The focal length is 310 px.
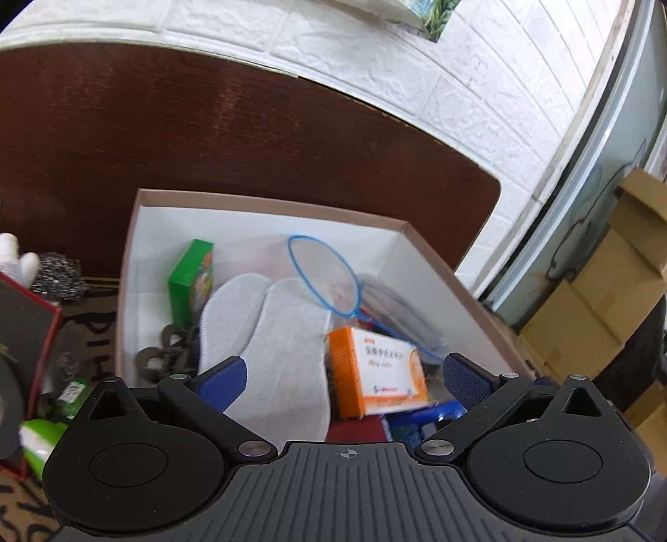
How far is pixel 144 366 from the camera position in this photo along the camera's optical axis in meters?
0.180

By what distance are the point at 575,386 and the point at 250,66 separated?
11.01 inches

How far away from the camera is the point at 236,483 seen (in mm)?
48

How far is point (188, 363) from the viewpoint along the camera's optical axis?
0.622 ft

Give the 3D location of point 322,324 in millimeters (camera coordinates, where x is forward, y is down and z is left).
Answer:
(246, 33, 19)

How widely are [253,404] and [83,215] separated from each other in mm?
225

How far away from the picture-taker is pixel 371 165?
30.9cm

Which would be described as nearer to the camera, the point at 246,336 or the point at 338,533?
the point at 338,533

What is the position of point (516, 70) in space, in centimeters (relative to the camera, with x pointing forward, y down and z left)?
(33.4, -32.0, -25.6)

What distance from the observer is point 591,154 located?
0.531m

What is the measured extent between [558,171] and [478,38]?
15.56 inches

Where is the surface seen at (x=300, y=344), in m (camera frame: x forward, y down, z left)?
(0.220, 0.044, 0.033)

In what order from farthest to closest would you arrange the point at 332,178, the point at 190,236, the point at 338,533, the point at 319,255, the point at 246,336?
the point at 319,255 → the point at 332,178 → the point at 190,236 → the point at 246,336 → the point at 338,533

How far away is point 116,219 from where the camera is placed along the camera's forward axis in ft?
0.722

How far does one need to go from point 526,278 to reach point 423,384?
717mm

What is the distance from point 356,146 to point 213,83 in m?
0.151

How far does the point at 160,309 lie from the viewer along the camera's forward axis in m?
0.263

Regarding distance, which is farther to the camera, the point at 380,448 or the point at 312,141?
the point at 312,141

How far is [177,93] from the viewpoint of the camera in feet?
0.599

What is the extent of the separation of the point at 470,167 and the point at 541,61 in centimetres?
26.4

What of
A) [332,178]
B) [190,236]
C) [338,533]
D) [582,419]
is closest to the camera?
[338,533]

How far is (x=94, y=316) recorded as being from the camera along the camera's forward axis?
0.729 feet

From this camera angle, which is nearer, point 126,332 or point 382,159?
point 126,332
